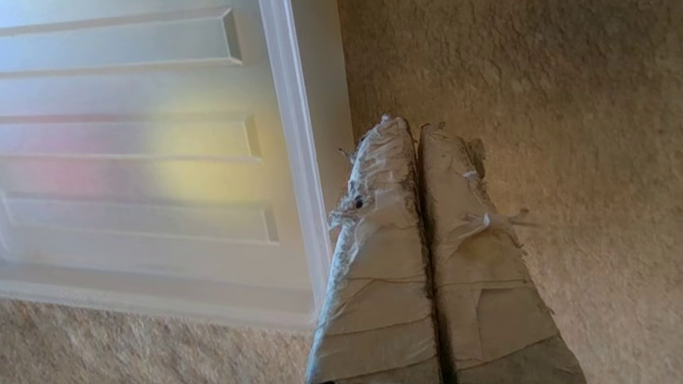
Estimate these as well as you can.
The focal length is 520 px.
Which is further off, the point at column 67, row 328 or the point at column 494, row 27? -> The point at column 67, row 328 is further.
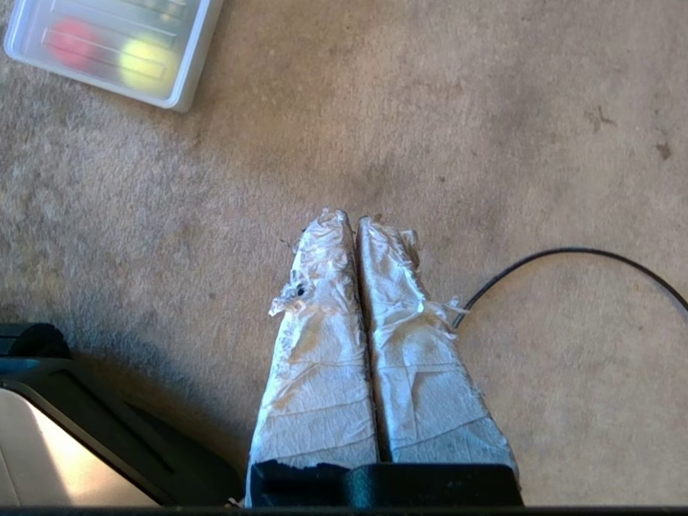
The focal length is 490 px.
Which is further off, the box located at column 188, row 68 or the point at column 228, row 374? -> The point at column 228, row 374 is further.
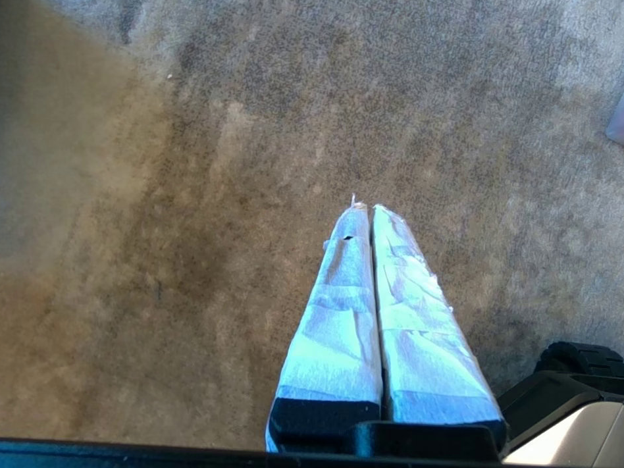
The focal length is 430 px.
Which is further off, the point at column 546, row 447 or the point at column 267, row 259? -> The point at column 267, row 259 is further.
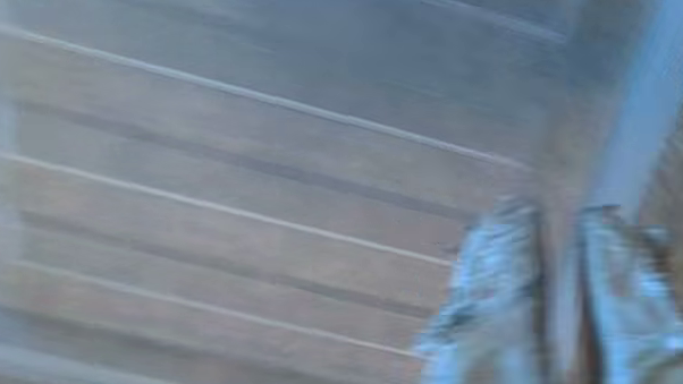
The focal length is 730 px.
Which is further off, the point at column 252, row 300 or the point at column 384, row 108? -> The point at column 252, row 300 is further.
